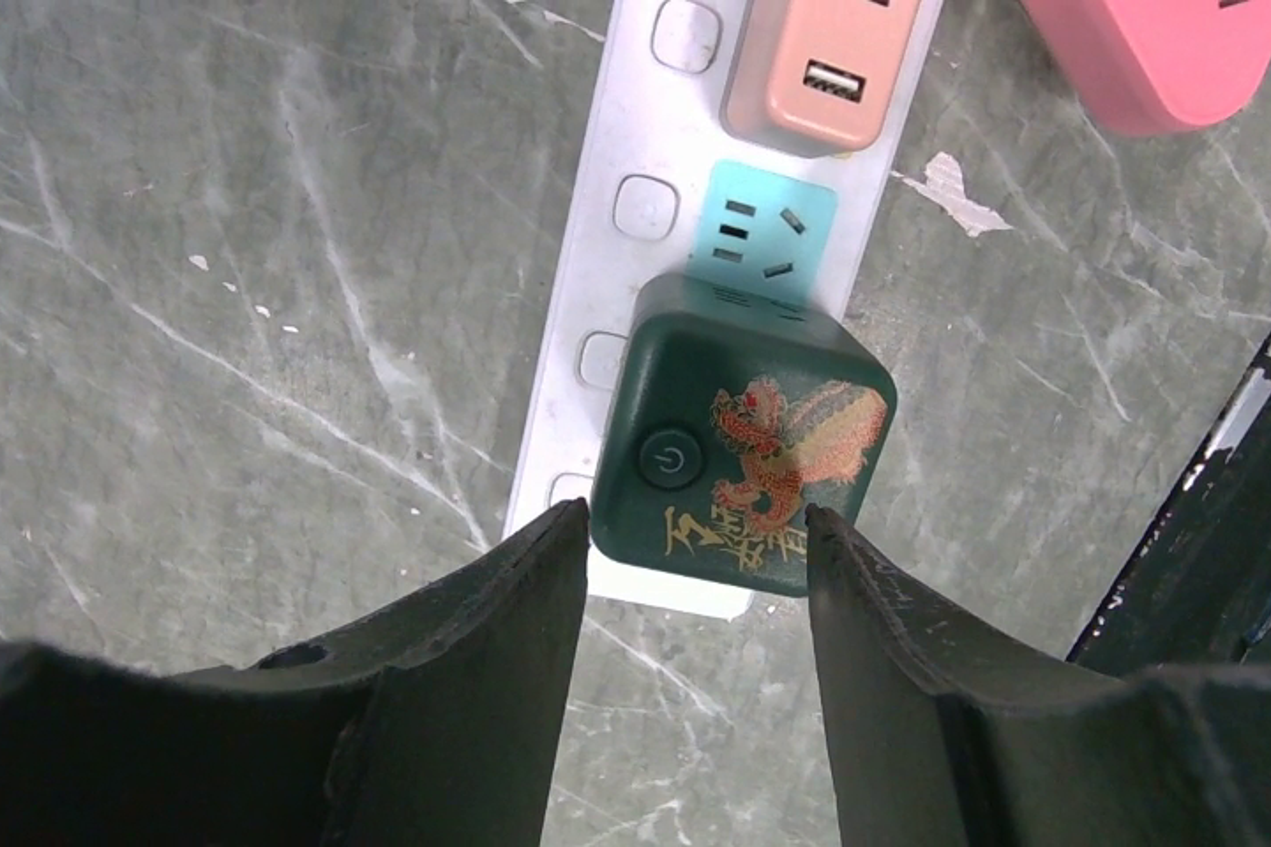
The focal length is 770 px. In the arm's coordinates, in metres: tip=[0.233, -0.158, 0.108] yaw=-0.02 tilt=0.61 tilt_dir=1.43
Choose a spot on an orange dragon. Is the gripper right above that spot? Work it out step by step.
Orange dragon: pixel (798, 445)
Spot straight below the gripper: (694, 497)
Error right in the picture ≈ 0.021 m
Error up in the picture ≈ 0.010 m
Picture right, in the arm's axes = (cos(yaw), sin(yaw)) = (cos(-0.02), sin(-0.02)) = (1.000, -0.020)
Picture up, in the arm's axes = (-sin(yaw), cos(yaw)) = (0.020, 1.000)
Move = error right · picture right + error up · picture up = 0.021 · (1.000, -0.020) + 0.010 · (0.020, 1.000) = (0.021, 0.010) m
New position = tip + move = (0.233, -0.158) + (0.021, 0.010) = (0.254, -0.148) m
Length of the move = √(0.021² + 0.010²) = 0.023 m
Lined up (within 0.02 m)? 0.023 ≥ 0.02, so no
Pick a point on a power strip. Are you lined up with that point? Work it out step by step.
Power strip: pixel (648, 212)
Spot straight below the gripper: (694, 497)
Error right in the picture ≈ -0.010 m
Error up in the picture ≈ 0.056 m
Picture right, in the arm's axes = (cos(yaw), sin(yaw)) = (cos(-0.02), sin(-0.02)) = (1.000, -0.020)
Picture up, in the arm's axes = (-sin(yaw), cos(yaw)) = (0.020, 1.000)
Move = error right · picture right + error up · picture up = -0.010 · (1.000, -0.020) + 0.056 · (0.020, 1.000) = (-0.009, 0.056) m
New position = tip + move = (0.233, -0.158) + (-0.009, 0.056) = (0.224, -0.102) m
Length of the move = √((-0.009)² + 0.056²) = 0.057 m
Lined up (within 0.02 m)? 0.057 ≥ 0.02, so no
